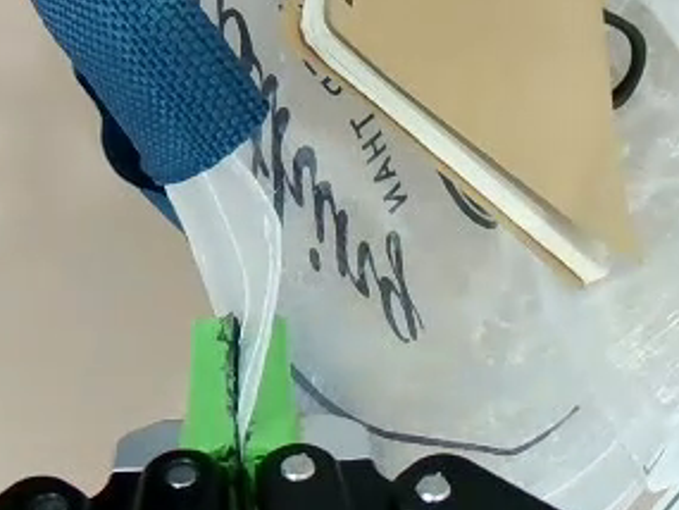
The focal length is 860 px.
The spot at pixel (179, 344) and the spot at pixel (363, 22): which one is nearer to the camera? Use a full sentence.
When the spot at pixel (179, 344) and the spot at pixel (363, 22) are compared by distance to the camera, the closer is the spot at pixel (363, 22).

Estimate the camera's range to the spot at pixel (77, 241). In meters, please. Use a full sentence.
Relative to the camera, the spot at pixel (77, 241) sits at a depth of 0.373 metres.

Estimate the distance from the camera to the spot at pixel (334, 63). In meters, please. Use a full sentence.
The camera sees the spot at pixel (334, 63) at a depth of 0.182 metres.

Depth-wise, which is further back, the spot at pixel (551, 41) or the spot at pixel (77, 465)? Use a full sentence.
Measured from the camera, the farther of the spot at pixel (551, 41) and the spot at pixel (77, 465) is the spot at pixel (77, 465).

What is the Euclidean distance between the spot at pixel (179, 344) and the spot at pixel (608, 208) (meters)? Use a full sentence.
Measured in 3D, the distance from the spot at pixel (179, 344) to the spot at pixel (608, 208) is 0.211 metres.

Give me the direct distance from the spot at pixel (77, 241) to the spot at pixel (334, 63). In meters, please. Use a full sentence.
The 3D distance between the spot at pixel (77, 241) and the spot at pixel (334, 63) comes to 0.227 metres.

